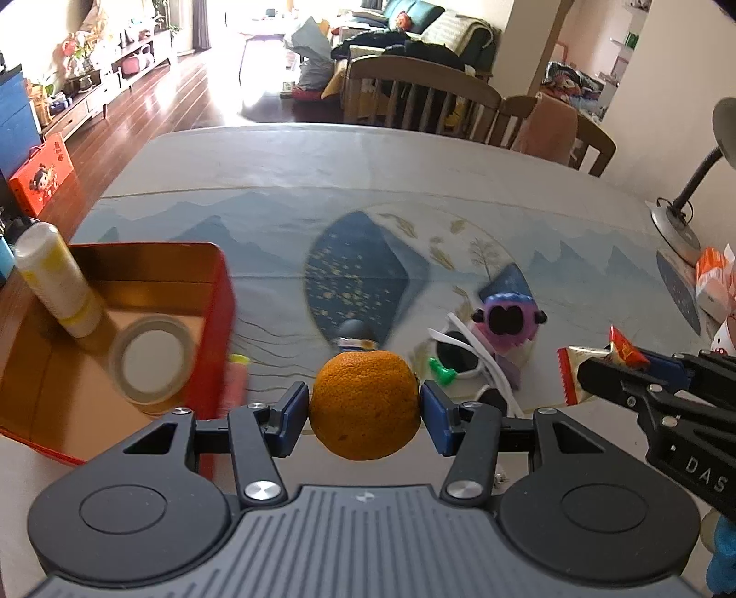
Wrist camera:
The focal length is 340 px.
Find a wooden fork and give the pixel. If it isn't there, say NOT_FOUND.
NOT_FOUND

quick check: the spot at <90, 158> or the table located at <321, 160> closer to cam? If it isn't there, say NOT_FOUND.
table located at <321, 160>

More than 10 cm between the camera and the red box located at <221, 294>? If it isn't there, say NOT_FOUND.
Yes.

